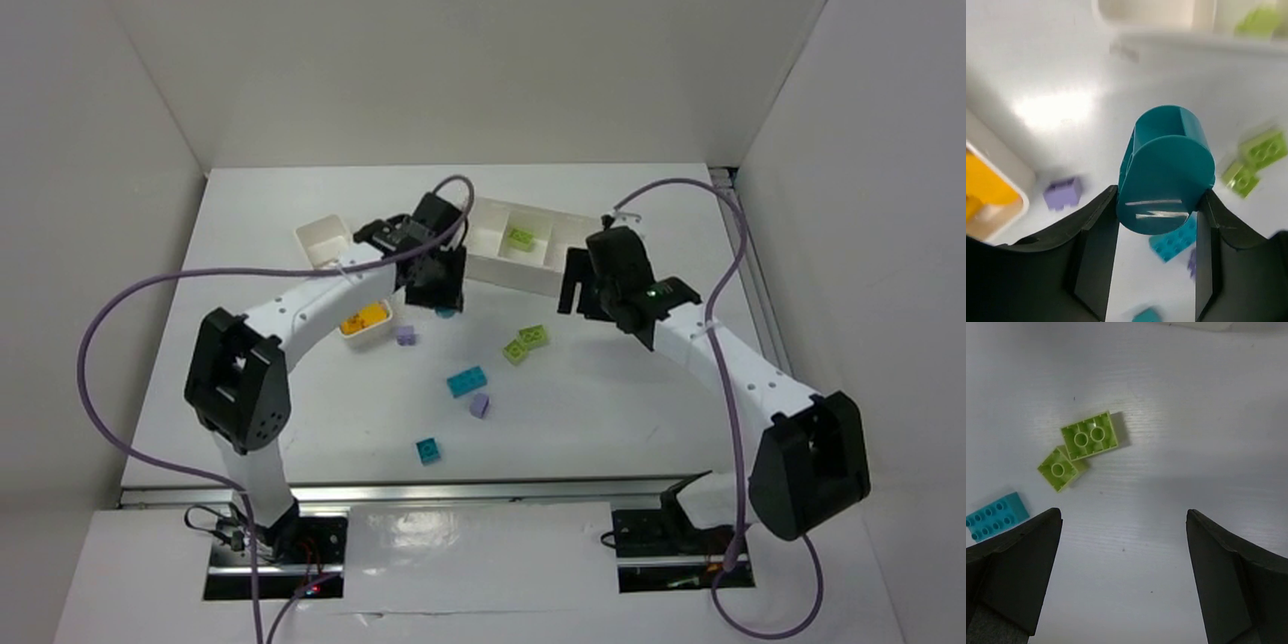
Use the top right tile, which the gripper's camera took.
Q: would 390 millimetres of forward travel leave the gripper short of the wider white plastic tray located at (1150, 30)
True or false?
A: false
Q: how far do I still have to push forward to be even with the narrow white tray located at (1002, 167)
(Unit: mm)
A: 59 millimetres
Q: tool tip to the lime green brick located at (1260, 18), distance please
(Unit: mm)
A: 202 millimetres
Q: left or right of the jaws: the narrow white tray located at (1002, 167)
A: left
